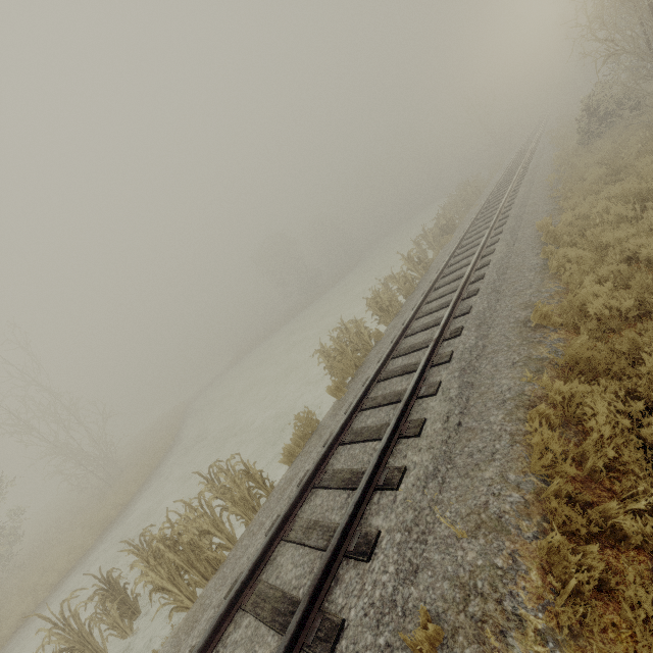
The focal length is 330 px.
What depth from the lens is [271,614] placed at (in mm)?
4129

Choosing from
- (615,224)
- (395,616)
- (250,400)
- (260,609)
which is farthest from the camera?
(250,400)

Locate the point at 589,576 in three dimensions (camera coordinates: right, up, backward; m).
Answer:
(2.26, -2.16, -2.81)

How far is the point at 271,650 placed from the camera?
377 cm

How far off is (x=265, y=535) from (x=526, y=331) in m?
6.05

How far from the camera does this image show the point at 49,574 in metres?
13.9

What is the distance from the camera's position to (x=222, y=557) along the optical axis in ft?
21.1

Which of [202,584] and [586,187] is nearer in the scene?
[202,584]

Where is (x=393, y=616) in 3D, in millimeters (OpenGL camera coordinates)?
(682, -2961, -3330)

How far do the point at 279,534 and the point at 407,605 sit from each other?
8.50ft

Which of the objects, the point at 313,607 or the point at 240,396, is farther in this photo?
the point at 240,396

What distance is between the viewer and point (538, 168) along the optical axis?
18891 millimetres

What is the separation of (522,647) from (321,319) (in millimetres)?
27461

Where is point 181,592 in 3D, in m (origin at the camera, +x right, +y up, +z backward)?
(-2.85, -5.20, -6.39)

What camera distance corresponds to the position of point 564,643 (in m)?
2.66

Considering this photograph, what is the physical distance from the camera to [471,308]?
8148 millimetres

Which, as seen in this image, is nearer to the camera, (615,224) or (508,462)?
(508,462)

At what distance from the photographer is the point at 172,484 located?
15.5m

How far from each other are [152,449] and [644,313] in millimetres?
26637

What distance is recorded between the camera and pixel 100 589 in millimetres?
7340

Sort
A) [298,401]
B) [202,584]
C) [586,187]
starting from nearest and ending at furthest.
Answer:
[202,584], [586,187], [298,401]

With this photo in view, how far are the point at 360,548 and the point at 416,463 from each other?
1.38 metres
